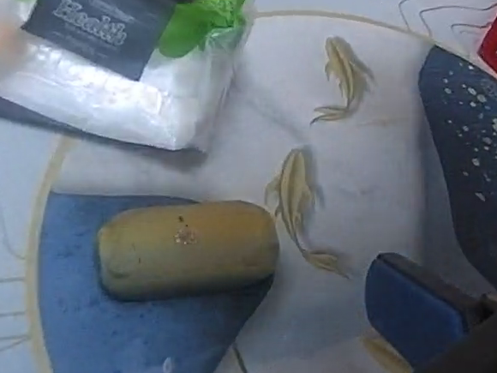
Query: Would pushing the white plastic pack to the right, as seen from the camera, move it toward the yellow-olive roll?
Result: yes
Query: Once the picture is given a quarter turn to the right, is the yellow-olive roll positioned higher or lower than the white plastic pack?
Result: lower
